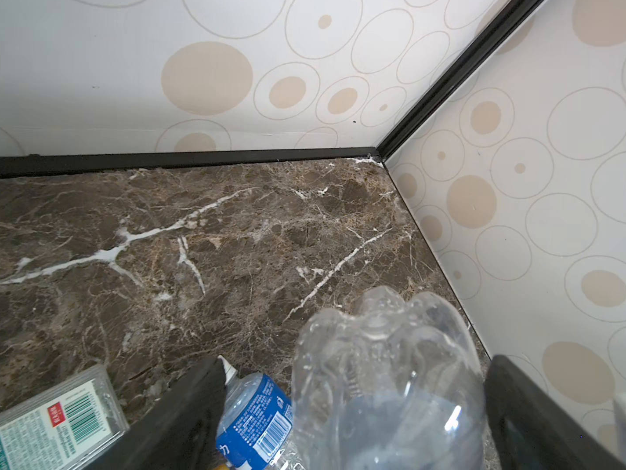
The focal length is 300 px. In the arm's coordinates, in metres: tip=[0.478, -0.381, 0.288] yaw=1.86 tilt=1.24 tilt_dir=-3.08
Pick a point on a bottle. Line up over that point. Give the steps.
Bottle: pixel (255, 445)
Where the gripper would land: (186, 436)
Offset right in the picture ≈ 0.045 m
Offset up in the picture ≈ -0.007 m
Picture right, in the arm's axes = (cos(yaw), sin(yaw)) = (cos(1.86), sin(1.86)) = (-0.285, 0.958)
Picture up, in the arm's axes = (-sin(yaw), cos(yaw)) = (-0.958, -0.285)
Move = offset right × picture right + offset up × picture up = 0.045 × (-0.285, 0.958) + (-0.007) × (-0.958, -0.285) = (-0.006, 0.045) m
New position = tip + move = (0.478, -0.381) + (-0.006, 0.045) = (0.472, -0.336) m
Length of the move = √((-0.006)² + 0.045²) = 0.045 m
Lined up to begin with (within 0.02 m)? 0.045 ≥ 0.02, so no
